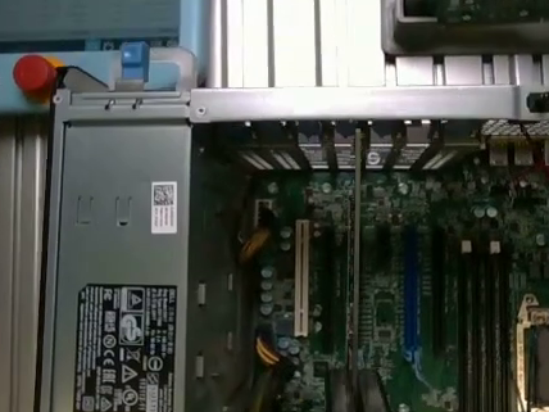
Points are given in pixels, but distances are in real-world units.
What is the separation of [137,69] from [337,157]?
0.445ft

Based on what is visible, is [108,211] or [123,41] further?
[123,41]

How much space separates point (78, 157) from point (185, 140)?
0.183 ft

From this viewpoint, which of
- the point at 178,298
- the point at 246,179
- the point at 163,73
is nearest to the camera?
the point at 178,298

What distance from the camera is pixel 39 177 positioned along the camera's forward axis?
44.6 cm

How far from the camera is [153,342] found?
251 millimetres

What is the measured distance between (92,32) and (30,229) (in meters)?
0.17

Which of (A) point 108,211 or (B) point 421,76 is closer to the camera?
(A) point 108,211

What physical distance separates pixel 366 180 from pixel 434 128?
118mm

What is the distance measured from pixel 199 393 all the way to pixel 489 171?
0.852 feet

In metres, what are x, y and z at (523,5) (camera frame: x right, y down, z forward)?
(0.179, -0.144, 0.345)

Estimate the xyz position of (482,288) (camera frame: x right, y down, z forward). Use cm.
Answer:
(15.6, 6.2, 36.8)

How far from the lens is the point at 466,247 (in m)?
0.36

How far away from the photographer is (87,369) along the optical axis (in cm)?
25.5

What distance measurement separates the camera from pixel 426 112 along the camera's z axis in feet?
0.77

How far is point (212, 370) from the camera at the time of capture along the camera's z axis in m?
0.29

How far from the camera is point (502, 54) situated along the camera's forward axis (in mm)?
397

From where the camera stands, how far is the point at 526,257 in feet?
1.20

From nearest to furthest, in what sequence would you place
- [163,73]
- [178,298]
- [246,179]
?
[178,298]
[163,73]
[246,179]

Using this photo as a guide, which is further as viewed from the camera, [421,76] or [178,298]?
[421,76]

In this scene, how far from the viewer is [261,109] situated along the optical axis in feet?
0.81

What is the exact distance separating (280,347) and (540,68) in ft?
1.00

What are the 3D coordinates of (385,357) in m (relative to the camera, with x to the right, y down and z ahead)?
(0.084, 0.114, 0.377)
